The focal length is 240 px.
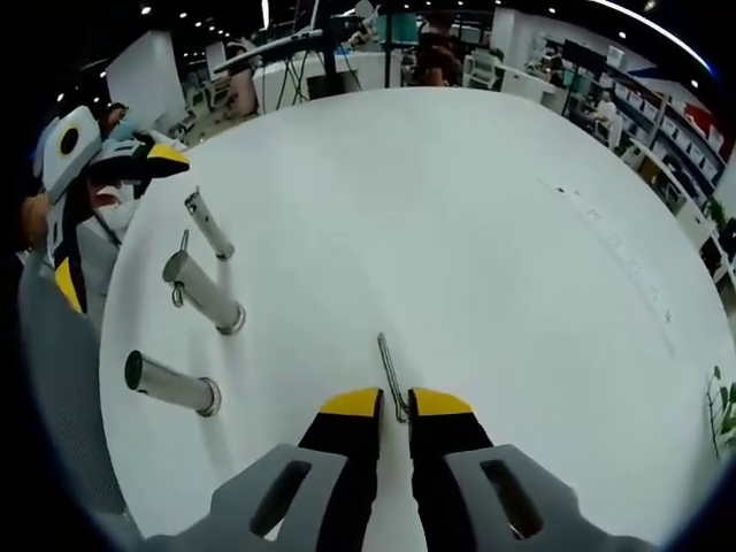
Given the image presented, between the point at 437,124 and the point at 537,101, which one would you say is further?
the point at 537,101

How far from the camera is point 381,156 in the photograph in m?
0.254

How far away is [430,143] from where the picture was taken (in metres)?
0.279

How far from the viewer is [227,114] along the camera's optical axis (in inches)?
102.88

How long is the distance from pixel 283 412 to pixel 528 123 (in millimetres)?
634

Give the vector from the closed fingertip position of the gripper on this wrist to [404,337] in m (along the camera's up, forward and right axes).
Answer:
(0.028, 0.016, 0.009)

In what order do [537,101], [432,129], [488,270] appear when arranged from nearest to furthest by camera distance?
1. [488,270]
2. [432,129]
3. [537,101]

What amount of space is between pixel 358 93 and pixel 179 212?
45.5cm

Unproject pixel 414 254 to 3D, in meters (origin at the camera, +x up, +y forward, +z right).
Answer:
(0.019, 0.175, 0.023)

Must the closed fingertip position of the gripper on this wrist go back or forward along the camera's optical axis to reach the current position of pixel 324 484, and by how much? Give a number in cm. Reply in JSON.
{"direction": "back", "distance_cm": 8.0}

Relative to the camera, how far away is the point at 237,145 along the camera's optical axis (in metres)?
0.309

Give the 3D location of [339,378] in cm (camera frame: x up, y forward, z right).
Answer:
(-5.5, 12.8, -2.4)

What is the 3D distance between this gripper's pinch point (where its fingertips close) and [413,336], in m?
0.036

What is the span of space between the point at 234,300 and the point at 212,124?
428.7cm

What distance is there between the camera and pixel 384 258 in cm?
17.3

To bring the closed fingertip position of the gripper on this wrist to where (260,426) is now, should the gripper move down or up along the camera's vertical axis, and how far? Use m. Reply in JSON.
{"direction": "down", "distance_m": 0.022}

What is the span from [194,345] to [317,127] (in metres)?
0.343

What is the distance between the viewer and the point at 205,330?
140 mm

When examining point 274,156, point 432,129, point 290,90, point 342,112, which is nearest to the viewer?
point 274,156

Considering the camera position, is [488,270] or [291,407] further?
[488,270]

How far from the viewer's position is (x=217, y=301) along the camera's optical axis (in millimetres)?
120

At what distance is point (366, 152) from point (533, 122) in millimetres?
455

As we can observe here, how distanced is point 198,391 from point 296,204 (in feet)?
0.577

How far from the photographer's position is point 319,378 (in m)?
0.127

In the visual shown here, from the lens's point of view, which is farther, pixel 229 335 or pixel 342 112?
pixel 342 112

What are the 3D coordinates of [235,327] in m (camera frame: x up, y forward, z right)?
(-0.031, 0.139, -0.098)

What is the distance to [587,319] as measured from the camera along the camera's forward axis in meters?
0.144
